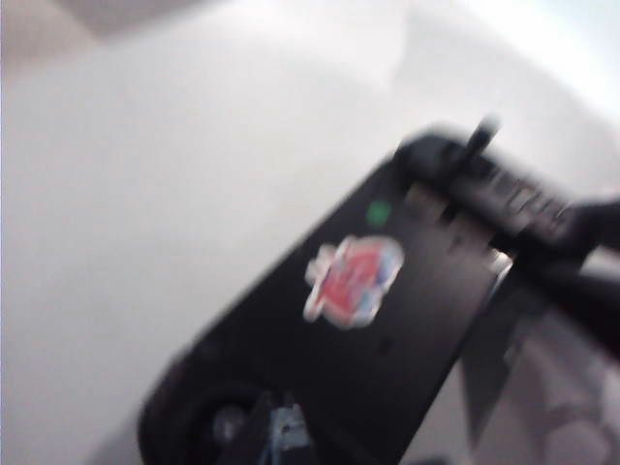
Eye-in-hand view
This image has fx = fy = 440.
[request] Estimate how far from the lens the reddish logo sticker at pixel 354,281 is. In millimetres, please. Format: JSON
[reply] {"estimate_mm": 186}
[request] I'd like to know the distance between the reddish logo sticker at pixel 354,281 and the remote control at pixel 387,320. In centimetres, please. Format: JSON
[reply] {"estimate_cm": 2.1}
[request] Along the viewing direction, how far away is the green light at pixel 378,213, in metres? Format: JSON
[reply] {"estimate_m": 0.209}
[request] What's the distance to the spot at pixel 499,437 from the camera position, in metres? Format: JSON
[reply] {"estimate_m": 0.202}
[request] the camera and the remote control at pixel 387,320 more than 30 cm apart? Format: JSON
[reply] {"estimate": false}
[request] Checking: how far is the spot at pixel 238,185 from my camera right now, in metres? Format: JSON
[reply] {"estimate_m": 0.228}
